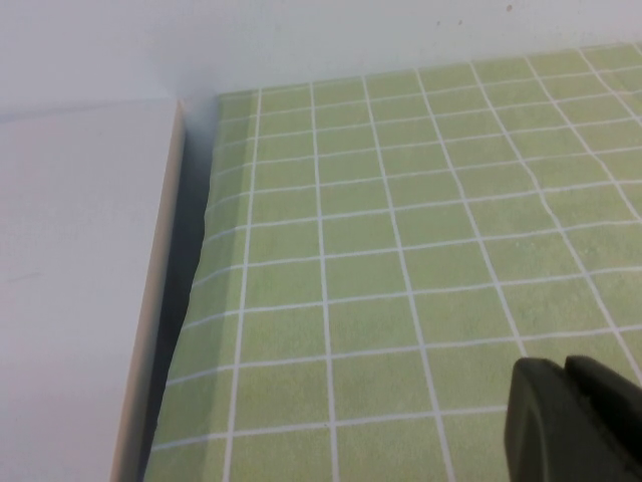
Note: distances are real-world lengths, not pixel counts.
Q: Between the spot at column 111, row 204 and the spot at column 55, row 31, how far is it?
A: The distance is about 200 millimeters.
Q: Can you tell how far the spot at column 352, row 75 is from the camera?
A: Around 612 millimeters.
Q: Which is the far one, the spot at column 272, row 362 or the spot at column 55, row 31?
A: I'd go with the spot at column 55, row 31.
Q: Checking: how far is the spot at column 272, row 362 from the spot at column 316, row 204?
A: Roughly 146 millimeters.
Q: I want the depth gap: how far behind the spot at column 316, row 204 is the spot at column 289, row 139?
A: 77 millimeters farther.
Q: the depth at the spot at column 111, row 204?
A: It's about 490 millimeters away.
